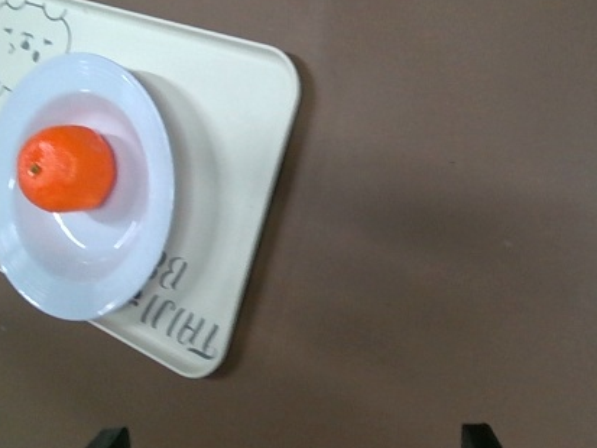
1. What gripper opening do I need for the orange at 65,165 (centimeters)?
7.9 cm
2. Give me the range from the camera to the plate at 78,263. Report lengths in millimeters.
494 mm
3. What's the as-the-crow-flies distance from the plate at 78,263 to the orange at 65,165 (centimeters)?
9.4 cm
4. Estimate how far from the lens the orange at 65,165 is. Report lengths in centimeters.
44.8 cm
